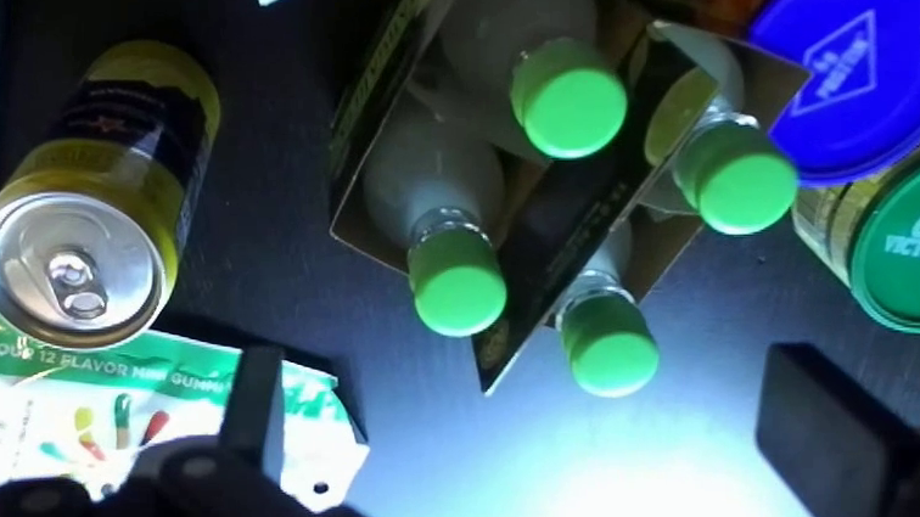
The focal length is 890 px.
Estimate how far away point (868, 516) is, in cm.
12.8
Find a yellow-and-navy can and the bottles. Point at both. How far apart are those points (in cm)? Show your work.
Yellow-and-navy can: pixel (105, 192), depth ≈ 24.6 cm
Bottles: pixel (437, 180), depth ≈ 28.1 cm
Difference across the image ≈ 9.5 cm
Depth difference = 28.1 − 24.6 = 3.5 cm
Straight-line distance = √(difference across the image² + depth difference²) = √(9.5² + 3.5²) = 10.1 cm
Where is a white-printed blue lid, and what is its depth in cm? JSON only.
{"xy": [865, 71], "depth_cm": 32.2}
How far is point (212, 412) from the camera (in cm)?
45.0
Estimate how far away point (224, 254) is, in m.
0.42
